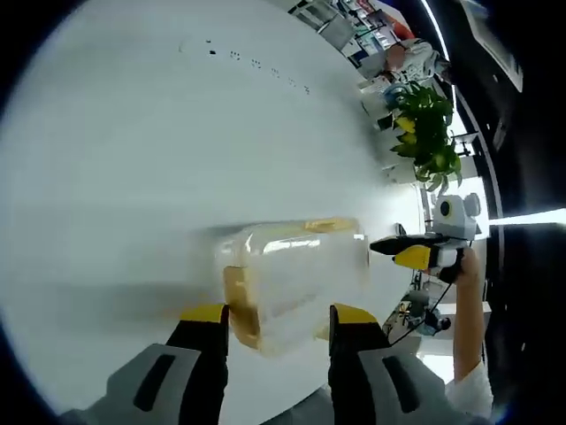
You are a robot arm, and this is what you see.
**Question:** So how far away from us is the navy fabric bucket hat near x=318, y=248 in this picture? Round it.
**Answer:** No navy fabric bucket hat in view, so I can't say.

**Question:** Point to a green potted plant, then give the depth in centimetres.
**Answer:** x=427, y=133, 36 cm

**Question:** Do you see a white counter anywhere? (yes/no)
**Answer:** Yes.

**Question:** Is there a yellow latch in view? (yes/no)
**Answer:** Yes.

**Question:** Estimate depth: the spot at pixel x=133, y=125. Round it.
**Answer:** 12 cm, roughly.

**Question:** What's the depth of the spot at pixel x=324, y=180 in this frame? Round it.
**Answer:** I'd estimate 30 cm.

